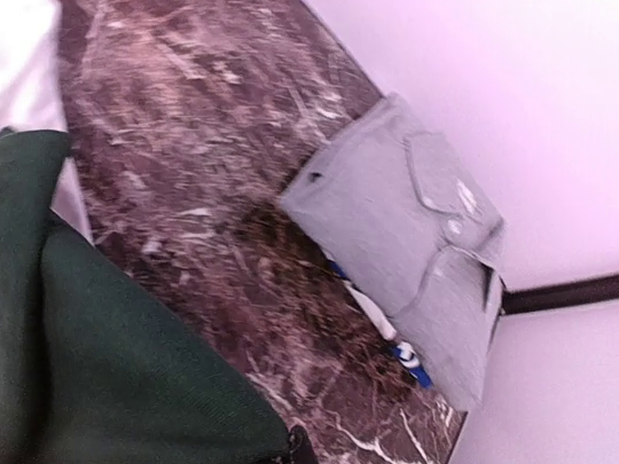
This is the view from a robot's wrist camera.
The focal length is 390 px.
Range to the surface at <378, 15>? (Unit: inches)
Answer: 16
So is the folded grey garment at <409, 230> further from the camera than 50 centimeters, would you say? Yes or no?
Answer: No
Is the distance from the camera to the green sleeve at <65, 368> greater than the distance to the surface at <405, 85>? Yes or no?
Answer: No
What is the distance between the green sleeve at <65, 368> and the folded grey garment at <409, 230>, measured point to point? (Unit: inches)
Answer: 11
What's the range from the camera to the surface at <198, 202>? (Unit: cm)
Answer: 27
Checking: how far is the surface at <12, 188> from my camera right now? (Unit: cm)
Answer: 14
